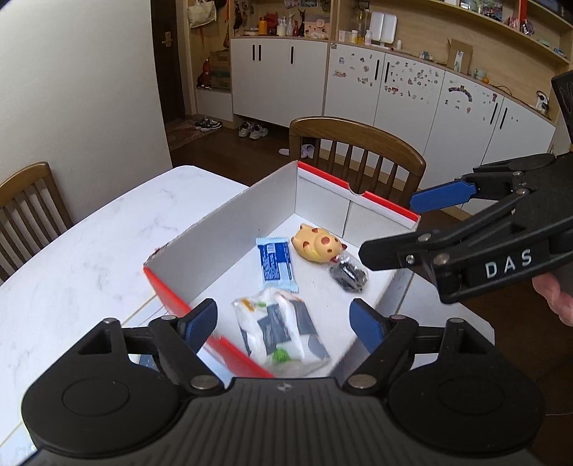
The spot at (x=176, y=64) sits 7.8 ft from the camera.
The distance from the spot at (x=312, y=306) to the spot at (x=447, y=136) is 5.5 ft.
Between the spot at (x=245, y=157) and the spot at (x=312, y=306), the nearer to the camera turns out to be the spot at (x=312, y=306).
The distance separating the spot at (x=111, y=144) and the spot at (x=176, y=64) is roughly 7.0 ft.
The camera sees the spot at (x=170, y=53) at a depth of 7.3 ft.
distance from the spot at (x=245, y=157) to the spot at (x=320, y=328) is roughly 6.8 ft
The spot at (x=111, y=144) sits 3.1 ft from the camera.
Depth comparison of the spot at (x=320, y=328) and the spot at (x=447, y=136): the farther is the spot at (x=447, y=136).
